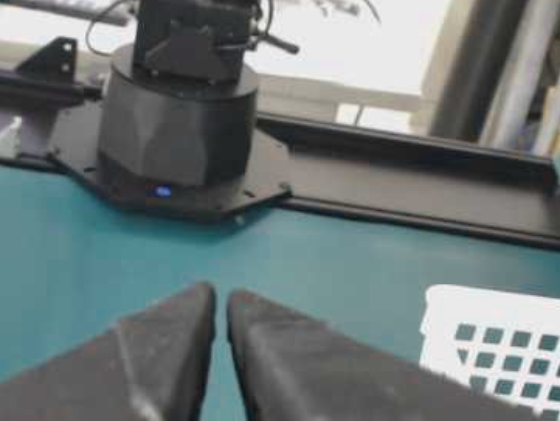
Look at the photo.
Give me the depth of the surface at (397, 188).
928 mm
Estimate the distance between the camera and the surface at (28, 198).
773 mm
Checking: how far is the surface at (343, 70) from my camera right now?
1455 mm
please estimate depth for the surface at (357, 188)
911 mm
